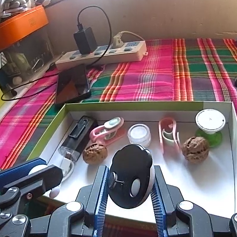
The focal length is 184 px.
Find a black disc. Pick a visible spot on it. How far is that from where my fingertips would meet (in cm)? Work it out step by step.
Where the fingertips would meet: pixel (128, 175), depth ≈ 12.9 cm
Black disc: pixel (131, 181), depth ≈ 10.1 cm
Forward = object depth - fingertip depth = 10.1 - 12.9 = -2.8 cm
Right of the fingertips ≈ 0.1 cm
Down from the fingertips ≈ -0.4 cm
Total distance = √(forward² + right² + down²) = √((-2.8)² + 0.1² + (-0.4)²) = 2.8 cm
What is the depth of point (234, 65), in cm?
31.7
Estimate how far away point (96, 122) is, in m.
0.263
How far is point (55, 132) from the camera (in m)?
0.254
